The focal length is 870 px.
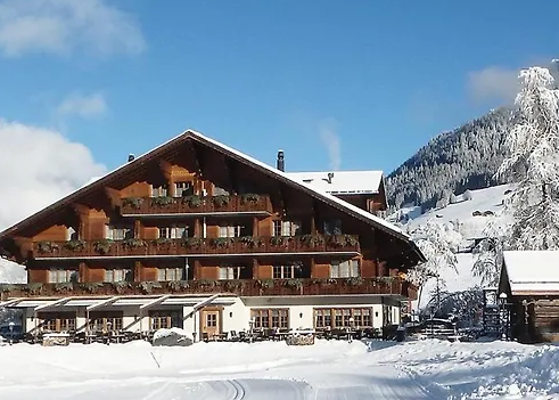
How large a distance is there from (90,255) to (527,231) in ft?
79.3

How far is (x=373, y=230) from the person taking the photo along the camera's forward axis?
46383mm

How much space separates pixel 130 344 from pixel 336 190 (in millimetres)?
18151

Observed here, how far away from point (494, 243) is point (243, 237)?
17991 millimetres

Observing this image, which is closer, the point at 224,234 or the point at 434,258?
the point at 224,234

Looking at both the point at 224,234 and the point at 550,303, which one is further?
the point at 224,234

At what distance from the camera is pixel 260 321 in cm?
4653

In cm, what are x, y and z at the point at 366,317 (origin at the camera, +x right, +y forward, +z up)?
(455, 4582, -617)

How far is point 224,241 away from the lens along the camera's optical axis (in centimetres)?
4645

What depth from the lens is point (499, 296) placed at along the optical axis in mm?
44749

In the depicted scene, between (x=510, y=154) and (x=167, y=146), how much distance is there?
19594mm

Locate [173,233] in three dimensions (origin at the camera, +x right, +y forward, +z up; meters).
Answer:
(-5.91, 48.59, -1.84)

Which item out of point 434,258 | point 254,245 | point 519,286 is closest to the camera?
point 519,286

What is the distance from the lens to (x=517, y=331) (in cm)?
4030

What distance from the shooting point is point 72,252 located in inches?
1880

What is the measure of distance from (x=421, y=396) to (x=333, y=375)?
887 cm

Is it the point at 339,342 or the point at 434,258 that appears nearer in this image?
the point at 339,342

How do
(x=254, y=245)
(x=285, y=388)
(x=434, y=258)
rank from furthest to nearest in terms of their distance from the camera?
(x=434, y=258) → (x=254, y=245) → (x=285, y=388)

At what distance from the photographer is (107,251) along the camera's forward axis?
47447 millimetres

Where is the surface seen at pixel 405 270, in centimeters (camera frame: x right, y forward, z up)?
(833, 5730, -465)

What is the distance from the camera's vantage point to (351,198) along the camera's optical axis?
178 ft

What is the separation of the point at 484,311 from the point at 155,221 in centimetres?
1845

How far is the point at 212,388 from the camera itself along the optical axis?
22648 millimetres
